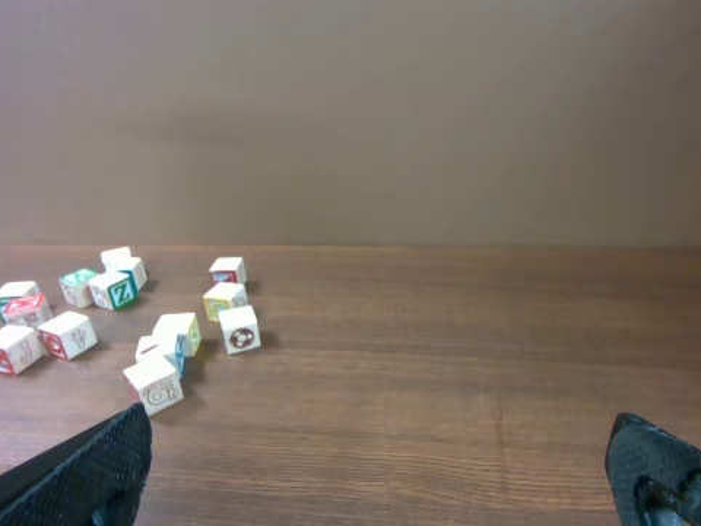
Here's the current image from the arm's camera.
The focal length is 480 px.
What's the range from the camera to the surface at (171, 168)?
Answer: about 0.627m
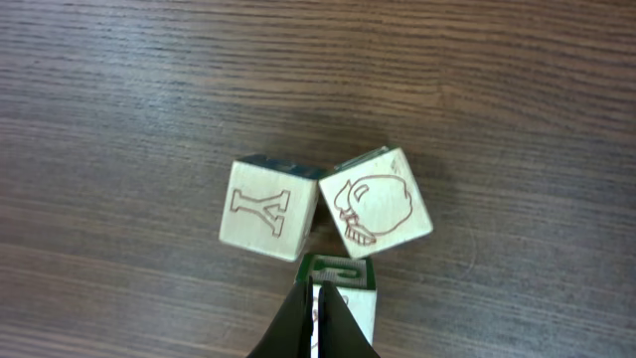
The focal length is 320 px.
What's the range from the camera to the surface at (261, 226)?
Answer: about 0.112m
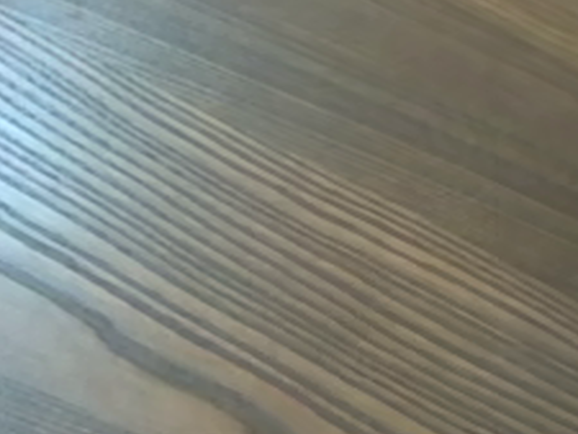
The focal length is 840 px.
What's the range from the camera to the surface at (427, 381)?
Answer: about 0.404m
